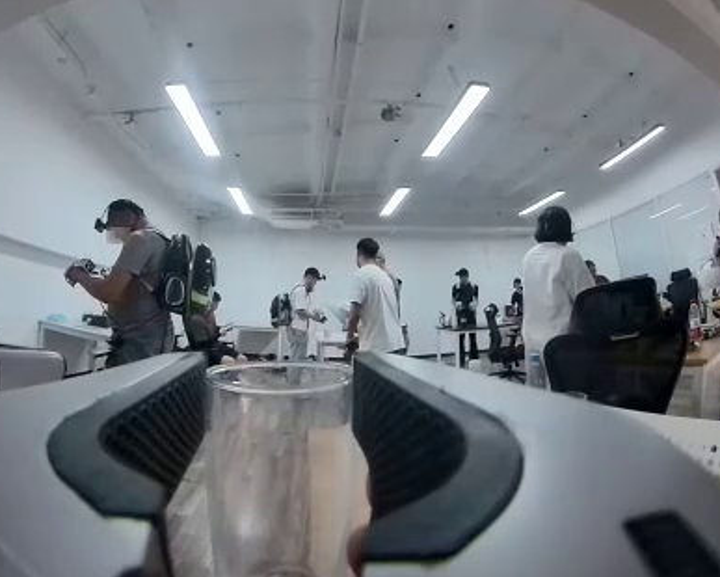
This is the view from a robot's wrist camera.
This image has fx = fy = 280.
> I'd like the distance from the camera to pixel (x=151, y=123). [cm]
242.9 cm.
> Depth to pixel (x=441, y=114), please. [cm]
346.2 cm or so.
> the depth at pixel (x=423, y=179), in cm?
539.4 cm, roughly.
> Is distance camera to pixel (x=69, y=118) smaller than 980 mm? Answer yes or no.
No.
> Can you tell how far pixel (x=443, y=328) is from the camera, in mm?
Depth: 5173 mm.
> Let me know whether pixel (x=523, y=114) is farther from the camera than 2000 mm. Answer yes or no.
Yes.
